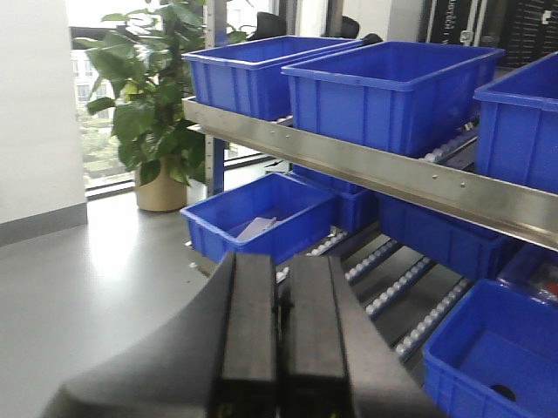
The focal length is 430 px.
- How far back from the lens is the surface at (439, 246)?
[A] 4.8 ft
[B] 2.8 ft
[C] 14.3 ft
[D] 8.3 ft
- A
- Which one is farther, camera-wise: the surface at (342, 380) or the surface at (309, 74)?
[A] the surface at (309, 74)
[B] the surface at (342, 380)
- A
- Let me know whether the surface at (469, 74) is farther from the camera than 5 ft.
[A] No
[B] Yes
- A
